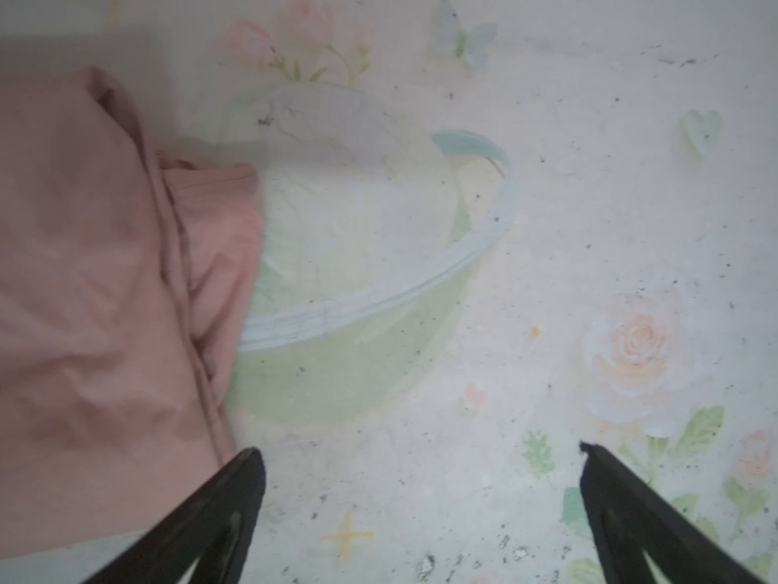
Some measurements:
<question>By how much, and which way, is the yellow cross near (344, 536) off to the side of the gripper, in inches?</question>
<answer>Left by 2.0 in</answer>
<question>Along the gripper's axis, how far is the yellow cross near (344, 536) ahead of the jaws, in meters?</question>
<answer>0.060 m</answer>
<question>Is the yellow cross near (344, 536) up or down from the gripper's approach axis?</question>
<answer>Down</answer>
